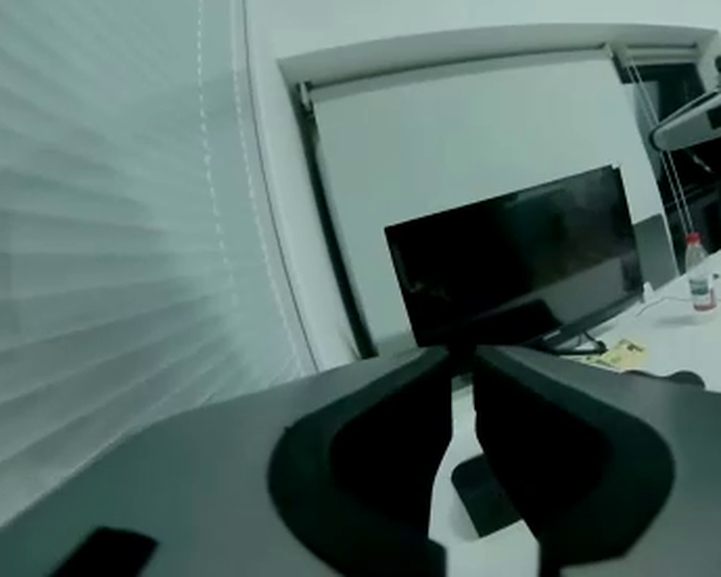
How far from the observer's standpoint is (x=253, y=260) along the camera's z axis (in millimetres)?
509

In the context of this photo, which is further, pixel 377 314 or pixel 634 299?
pixel 377 314

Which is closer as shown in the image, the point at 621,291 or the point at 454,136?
the point at 621,291

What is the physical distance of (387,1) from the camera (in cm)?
72.3

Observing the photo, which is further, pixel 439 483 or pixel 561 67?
pixel 561 67

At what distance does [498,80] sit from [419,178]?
1.583ft

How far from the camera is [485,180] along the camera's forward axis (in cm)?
91.6

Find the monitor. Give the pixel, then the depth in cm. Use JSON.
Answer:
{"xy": [510, 254], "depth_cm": 63.2}

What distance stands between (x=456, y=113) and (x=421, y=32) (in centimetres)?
29.4

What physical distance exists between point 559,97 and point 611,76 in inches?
13.24

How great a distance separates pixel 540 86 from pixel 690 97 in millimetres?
1160

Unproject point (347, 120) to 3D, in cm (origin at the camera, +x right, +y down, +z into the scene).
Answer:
(-6.4, -52.4, 93.0)

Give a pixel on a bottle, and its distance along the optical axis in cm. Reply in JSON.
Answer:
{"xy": [699, 277], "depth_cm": 47.8}

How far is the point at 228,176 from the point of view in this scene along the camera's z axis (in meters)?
0.465

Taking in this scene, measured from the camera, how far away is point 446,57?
0.858 meters

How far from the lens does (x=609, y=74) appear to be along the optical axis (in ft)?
2.670

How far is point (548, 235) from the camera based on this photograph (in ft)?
2.017

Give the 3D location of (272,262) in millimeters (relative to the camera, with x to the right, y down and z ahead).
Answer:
(-153, -42, 575)

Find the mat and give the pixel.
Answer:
(481, 490)

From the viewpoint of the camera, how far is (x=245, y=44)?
54.2cm
